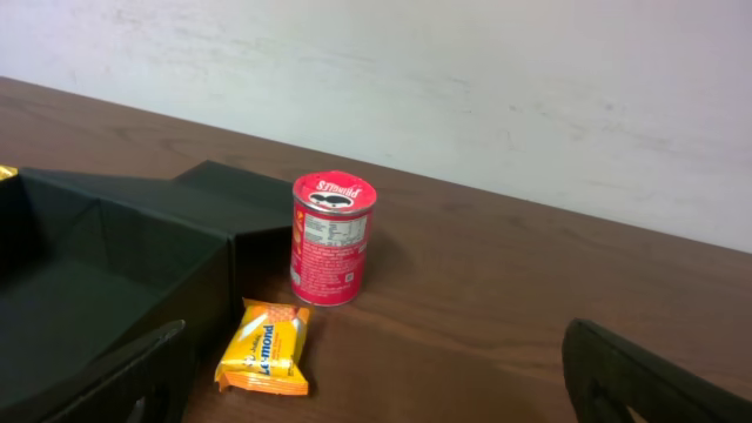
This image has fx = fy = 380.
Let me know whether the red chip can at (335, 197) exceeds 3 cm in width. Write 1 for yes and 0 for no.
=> 1
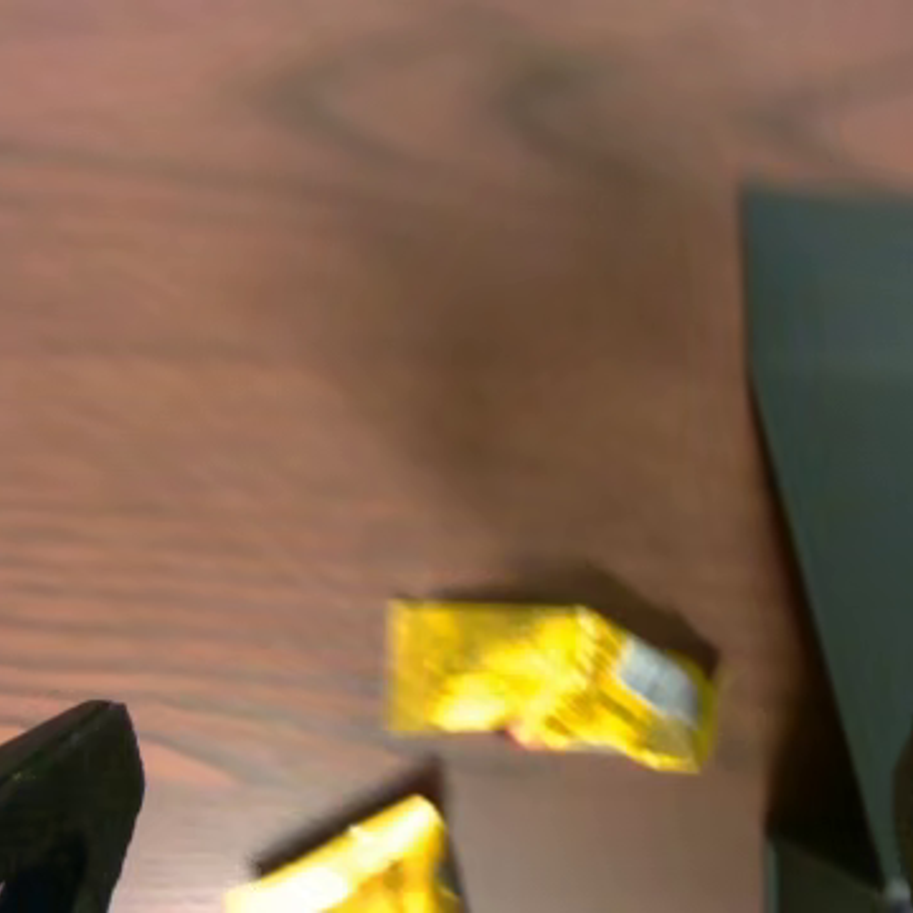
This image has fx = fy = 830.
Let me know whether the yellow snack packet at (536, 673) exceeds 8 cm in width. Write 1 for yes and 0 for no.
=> 0
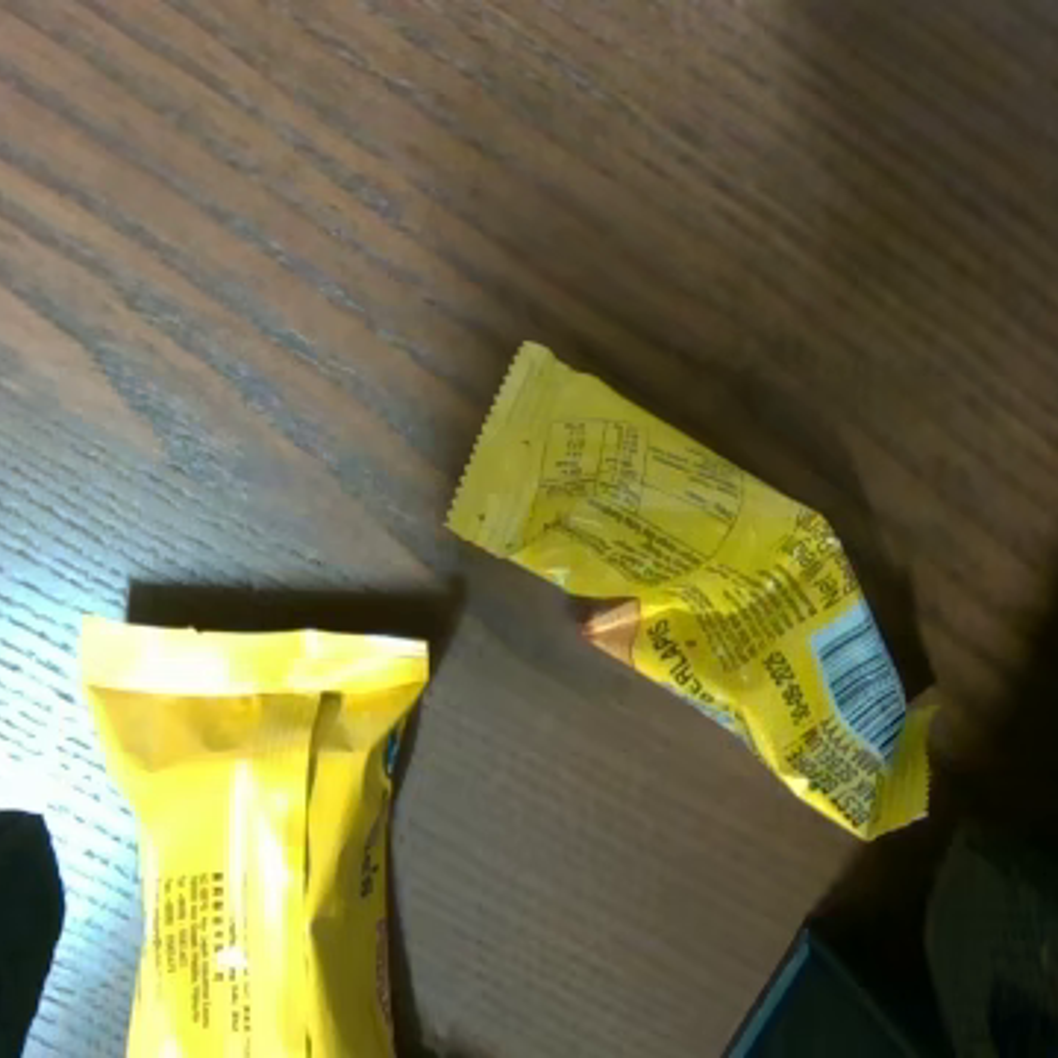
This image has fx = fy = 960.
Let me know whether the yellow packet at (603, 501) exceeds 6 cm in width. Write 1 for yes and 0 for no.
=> 0
